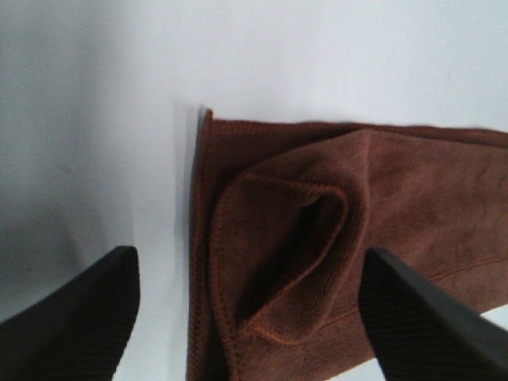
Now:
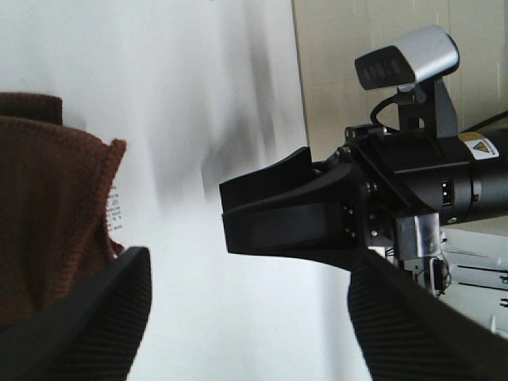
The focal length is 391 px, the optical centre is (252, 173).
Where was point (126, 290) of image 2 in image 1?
on the gripper
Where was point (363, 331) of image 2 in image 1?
on the gripper
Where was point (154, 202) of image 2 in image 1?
out of view
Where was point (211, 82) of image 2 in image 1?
out of view
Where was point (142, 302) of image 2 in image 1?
on the gripper
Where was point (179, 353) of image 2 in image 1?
out of view
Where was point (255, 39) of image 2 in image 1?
out of view
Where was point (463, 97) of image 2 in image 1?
out of view
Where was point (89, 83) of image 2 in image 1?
out of view
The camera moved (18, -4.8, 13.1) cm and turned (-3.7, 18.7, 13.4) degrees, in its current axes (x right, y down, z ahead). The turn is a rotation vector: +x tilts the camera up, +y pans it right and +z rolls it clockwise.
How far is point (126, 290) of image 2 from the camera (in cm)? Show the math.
In image 1: it moves with the camera, so can't triangulate
Depth: about 9.8 cm
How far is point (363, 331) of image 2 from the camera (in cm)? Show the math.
In image 1: it moves with the camera, so can't triangulate
Depth: about 10.9 cm
